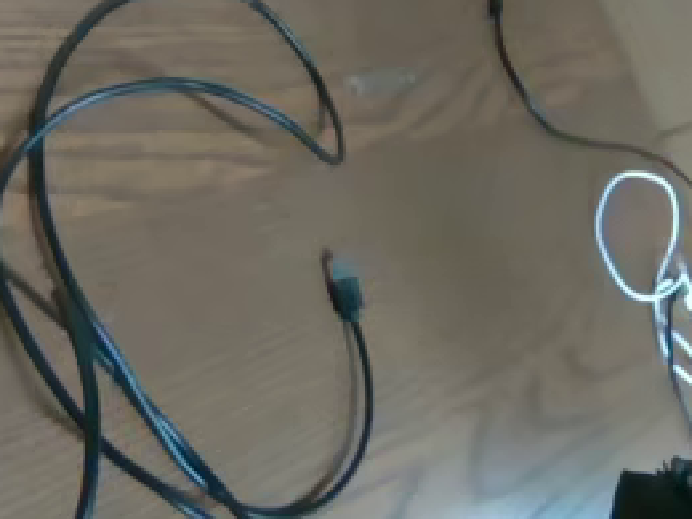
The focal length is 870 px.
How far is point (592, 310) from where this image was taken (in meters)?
0.72

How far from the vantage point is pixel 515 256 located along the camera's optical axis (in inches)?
25.60

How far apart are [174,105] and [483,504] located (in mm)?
295

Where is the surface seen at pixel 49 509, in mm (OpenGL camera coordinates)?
(-112, -94, -320)

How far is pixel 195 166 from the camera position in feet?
1.41

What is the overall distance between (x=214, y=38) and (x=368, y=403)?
21.5cm

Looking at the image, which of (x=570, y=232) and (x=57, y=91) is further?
(x=570, y=232)

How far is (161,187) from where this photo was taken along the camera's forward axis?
1.334 feet

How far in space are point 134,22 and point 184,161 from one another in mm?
76

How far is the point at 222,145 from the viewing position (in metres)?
0.45

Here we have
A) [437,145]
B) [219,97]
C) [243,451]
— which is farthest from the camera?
[437,145]

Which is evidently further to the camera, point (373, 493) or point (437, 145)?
point (437, 145)

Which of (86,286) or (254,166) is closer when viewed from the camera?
(86,286)

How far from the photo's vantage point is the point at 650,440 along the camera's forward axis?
2.390ft

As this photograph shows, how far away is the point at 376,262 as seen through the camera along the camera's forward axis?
0.52 meters

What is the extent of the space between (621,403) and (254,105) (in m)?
0.40

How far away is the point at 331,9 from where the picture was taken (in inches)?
22.21

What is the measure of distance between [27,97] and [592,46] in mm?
686

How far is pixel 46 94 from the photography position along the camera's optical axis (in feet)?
1.21

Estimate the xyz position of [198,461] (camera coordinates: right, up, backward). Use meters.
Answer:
(-0.065, -0.087, -0.375)

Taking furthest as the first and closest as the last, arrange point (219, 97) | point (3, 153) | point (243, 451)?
point (219, 97), point (243, 451), point (3, 153)

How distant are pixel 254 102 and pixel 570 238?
353 millimetres

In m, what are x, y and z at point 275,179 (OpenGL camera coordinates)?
(-0.040, 0.044, -0.472)
